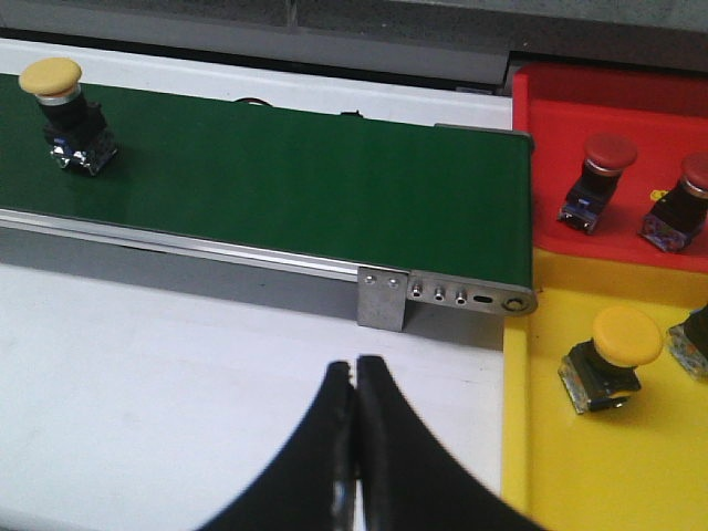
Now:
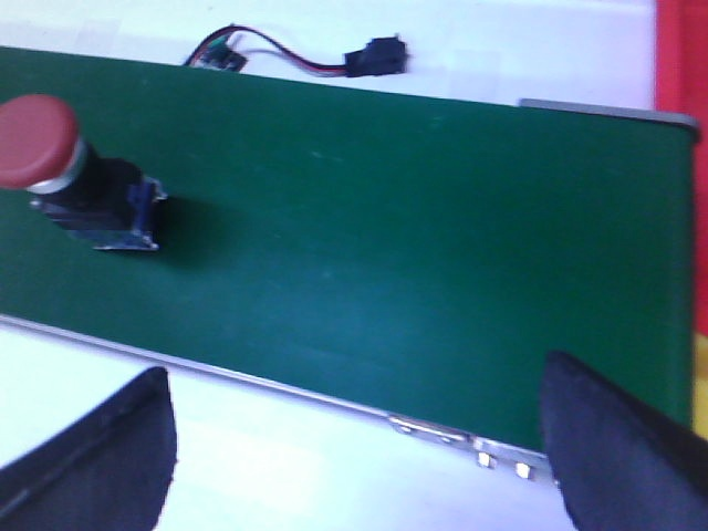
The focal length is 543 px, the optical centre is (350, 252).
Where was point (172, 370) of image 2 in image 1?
[196, 295]
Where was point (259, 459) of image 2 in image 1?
[263, 346]
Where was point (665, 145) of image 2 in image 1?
[516, 145]
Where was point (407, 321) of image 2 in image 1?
[374, 222]
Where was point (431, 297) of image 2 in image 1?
[388, 211]
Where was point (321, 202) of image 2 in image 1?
[319, 166]
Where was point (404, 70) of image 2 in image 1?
hidden
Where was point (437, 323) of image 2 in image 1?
[392, 223]
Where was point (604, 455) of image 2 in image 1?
on the gripper
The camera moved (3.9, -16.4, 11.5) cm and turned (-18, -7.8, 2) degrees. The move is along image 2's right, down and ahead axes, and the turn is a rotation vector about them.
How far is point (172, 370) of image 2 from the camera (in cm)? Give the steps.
Match in image 1: (196, 295)
Lens distortion: small
Corrected for the turn = (196, 295) rotated by (18, 7.8, -2) degrees = (270, 127)
Shift in y = 127 − 370 = -243 px
Pixels from centre = 127 − 252 = -125 px
Depth = (focal length × move down − pixels from centre × move ahead) / shift = (543 × (-16.4) − (-125) × 11.5) / (-243) = (-8905.2 − (-1437.5)) / (-243) = -7467.7 / (-243) = 30.7 cm
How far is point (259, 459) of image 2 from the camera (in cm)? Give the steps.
Match in image 1: (263, 346)
Lens distortion: small
Corrected for the turn = (263, 346) rotated by (18, 7.8, -2) degrees = (339, 175)
Shift in y = 175 − 459 = -284 px
Pixels from centre = 175 − 252 = -77 px
Depth = (focal length × move down − pixels from centre × move ahead) / shift = (543 × (-16.4) − (-77) × 11.5) / (-284) = (-8905.2 − (-885.5)) / (-284) = -8019.7 / (-284) = 28.2 cm
